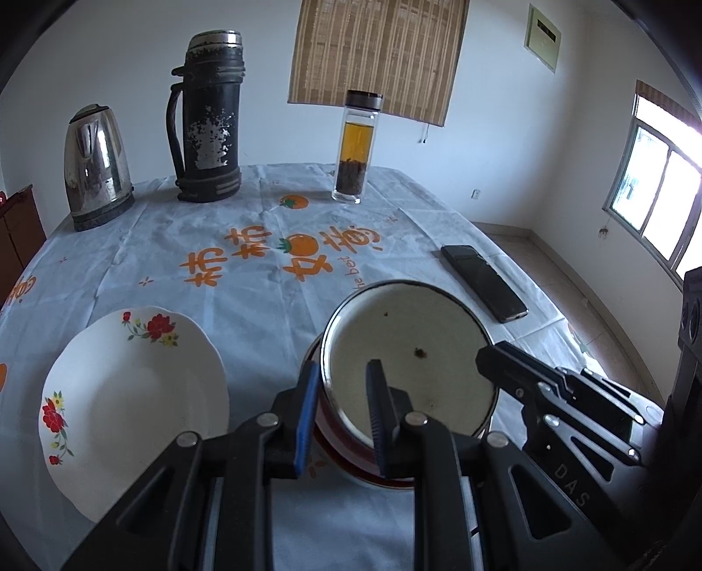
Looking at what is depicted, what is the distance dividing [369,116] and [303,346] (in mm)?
394

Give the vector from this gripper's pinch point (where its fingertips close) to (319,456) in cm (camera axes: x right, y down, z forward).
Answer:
(-1.7, 7.7, 3.9)

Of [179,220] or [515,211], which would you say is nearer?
[179,220]

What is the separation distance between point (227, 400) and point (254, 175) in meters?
0.547

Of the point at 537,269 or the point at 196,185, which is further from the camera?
the point at 537,269

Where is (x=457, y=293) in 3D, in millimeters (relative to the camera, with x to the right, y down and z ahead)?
(151, -10, 333)

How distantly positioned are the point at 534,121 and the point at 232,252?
9.699 feet

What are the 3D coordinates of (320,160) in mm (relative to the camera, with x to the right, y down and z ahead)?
(-154, -962, 1667)

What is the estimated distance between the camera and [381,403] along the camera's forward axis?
89 millimetres

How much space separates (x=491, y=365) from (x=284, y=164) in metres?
0.681

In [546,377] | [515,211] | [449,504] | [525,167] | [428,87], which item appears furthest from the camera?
[515,211]

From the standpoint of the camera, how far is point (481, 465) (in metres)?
0.061

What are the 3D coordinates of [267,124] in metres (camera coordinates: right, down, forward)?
(-0.479, -1.117, 1.387)

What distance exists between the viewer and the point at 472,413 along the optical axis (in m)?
0.133

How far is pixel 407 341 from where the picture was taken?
0.170 metres

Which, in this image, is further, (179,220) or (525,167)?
(525,167)

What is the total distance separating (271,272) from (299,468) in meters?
0.262

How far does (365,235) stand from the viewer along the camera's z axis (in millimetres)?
401

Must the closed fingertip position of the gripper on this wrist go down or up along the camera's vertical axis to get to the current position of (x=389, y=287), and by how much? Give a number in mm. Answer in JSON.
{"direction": "up", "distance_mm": 43}

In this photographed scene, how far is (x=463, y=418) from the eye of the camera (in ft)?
0.442

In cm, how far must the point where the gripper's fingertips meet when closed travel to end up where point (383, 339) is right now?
4.6

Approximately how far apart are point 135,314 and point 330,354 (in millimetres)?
174

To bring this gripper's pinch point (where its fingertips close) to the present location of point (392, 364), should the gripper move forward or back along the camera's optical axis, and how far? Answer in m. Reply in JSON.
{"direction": "forward", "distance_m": 0.036}

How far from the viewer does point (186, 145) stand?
0.356 meters

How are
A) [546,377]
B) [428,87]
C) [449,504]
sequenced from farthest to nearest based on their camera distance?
[428,87]
[546,377]
[449,504]

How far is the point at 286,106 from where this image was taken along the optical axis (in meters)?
1.340

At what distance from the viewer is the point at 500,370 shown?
123 mm
